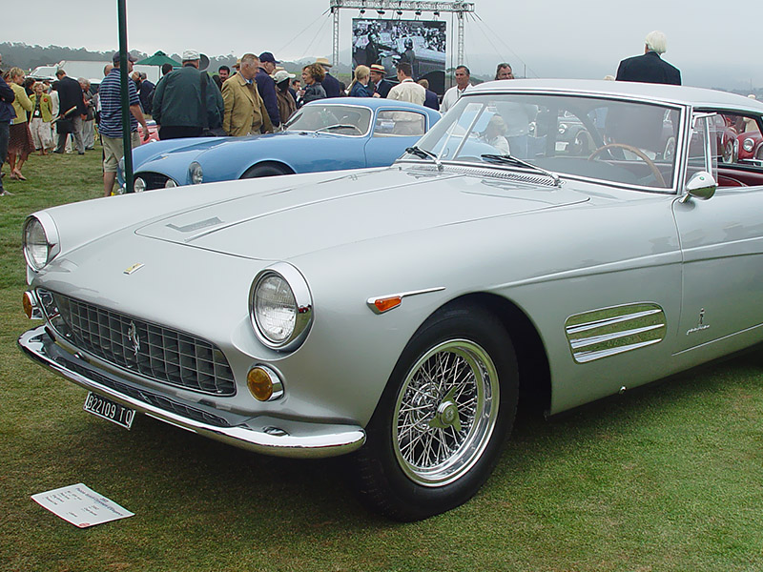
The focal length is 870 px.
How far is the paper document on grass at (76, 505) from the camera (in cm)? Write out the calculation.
Edge pixels: (31, 497), (134, 515)
Physical size ~ 34.3 cm
Size in the image = sqrt((134 - 31)**2 + (515 - 497)**2) = 105 px
Distance = focal length * physical size / size in the image = 870 * 34.3 / 105 = 284.2 cm
